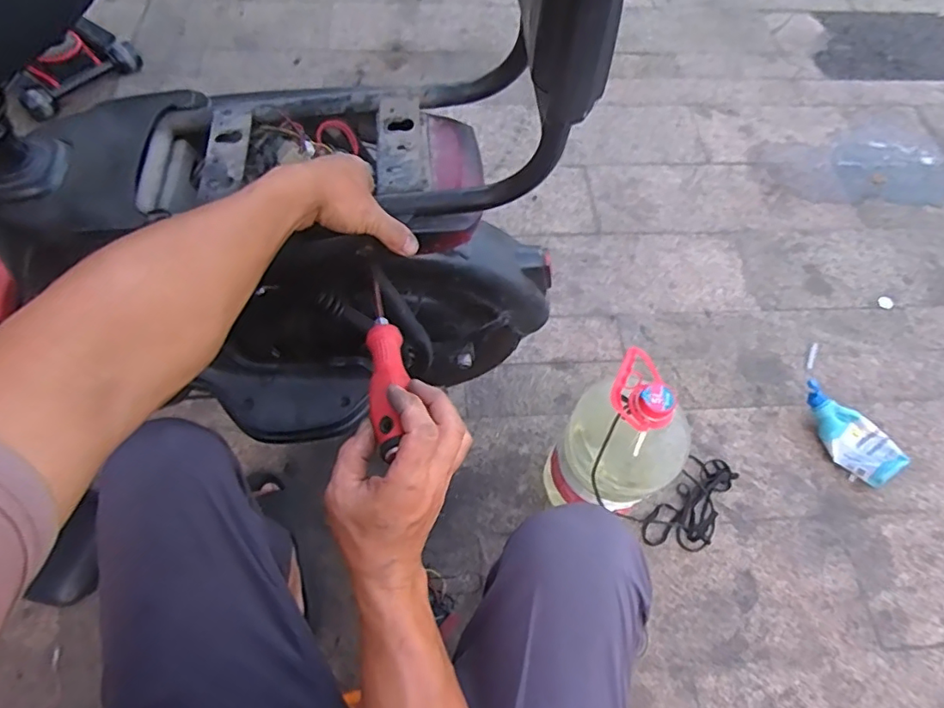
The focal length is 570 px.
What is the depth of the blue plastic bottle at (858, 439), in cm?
99.8
